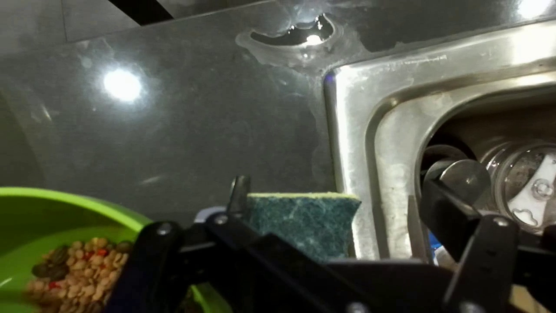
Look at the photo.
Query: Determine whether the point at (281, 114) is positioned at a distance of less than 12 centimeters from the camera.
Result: No.
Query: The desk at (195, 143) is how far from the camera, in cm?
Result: Roughly 19.5 centimeters.
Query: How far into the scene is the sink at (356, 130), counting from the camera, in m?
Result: Roughly 0.181 meters.
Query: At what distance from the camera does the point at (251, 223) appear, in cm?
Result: Roughly 16.9 centimeters.
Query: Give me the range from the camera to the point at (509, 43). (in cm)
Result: Roughly 17.4 centimeters.
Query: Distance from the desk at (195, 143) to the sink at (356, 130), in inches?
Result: Roughly 3.8 inches.
